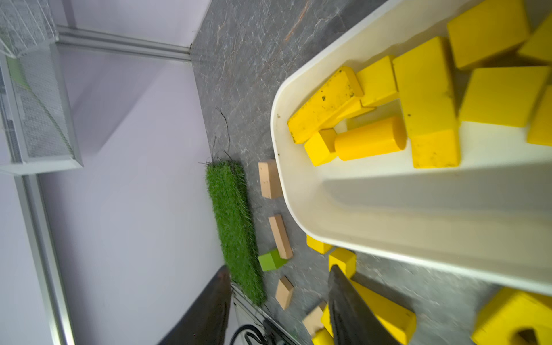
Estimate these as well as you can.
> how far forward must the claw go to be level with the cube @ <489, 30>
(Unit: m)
About 0.073 m.
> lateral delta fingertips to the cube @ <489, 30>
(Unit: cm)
Right: 12.4 cm.
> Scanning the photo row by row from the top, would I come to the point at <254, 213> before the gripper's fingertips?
Yes.
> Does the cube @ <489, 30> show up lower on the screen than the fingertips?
No.
